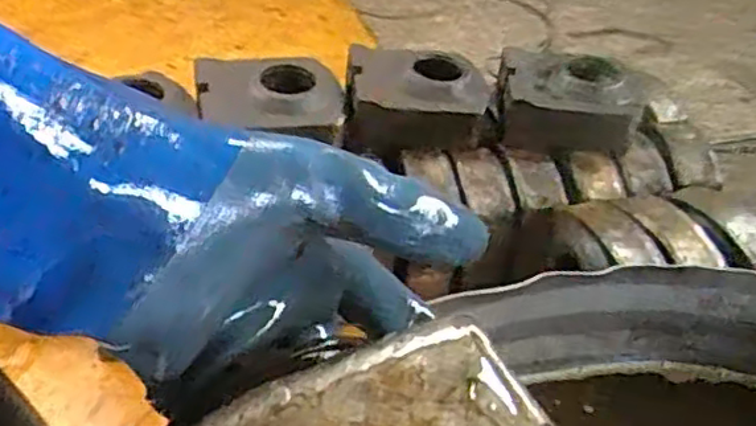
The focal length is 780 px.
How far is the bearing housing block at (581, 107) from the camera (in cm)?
109.3
